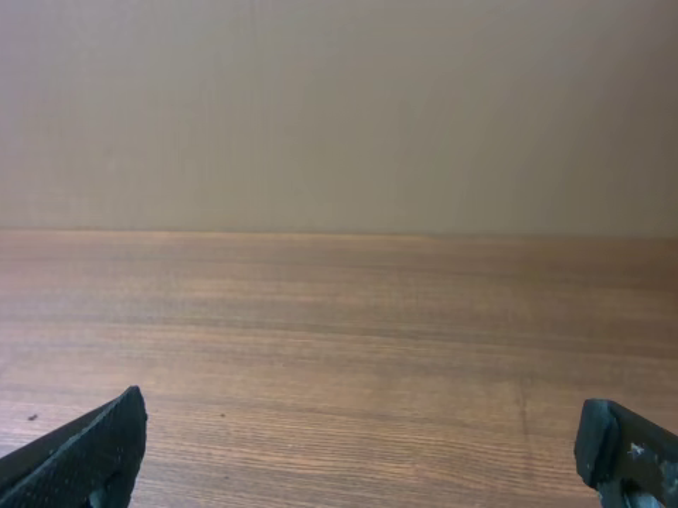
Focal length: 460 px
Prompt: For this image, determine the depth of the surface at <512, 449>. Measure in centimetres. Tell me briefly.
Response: Close to 30.0 cm.

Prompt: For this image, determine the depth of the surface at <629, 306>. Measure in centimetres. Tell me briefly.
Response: Close to 43.2 cm.

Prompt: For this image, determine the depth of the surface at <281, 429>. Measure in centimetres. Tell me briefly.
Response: Close to 33.2 cm.

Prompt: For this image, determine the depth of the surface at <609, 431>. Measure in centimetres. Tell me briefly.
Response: Close to 8.3 cm.

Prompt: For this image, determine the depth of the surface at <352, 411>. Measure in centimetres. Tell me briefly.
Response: Close to 34.3 cm.

